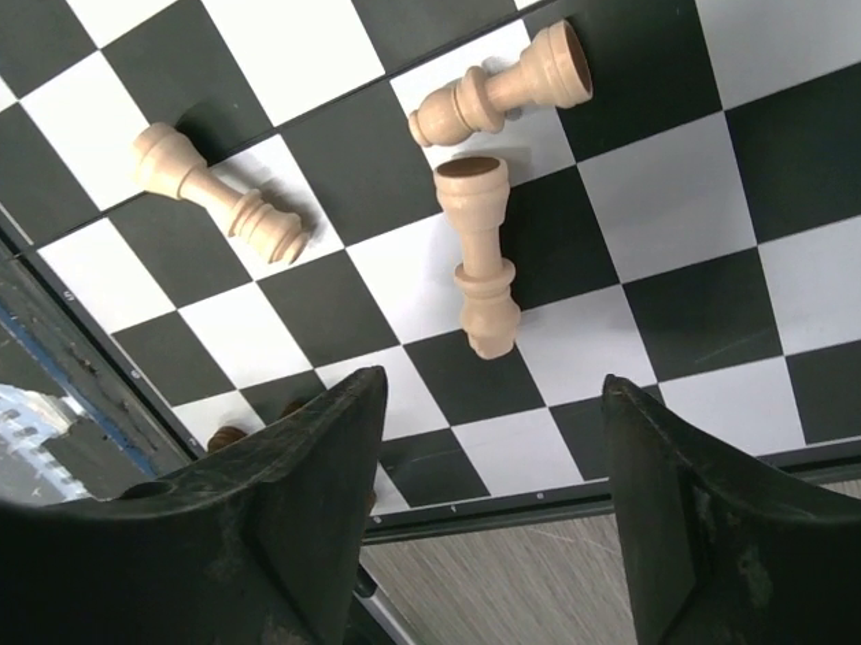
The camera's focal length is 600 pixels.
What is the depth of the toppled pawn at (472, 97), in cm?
13.9
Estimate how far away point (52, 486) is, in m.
0.301
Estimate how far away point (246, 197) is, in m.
0.159
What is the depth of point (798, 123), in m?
0.133
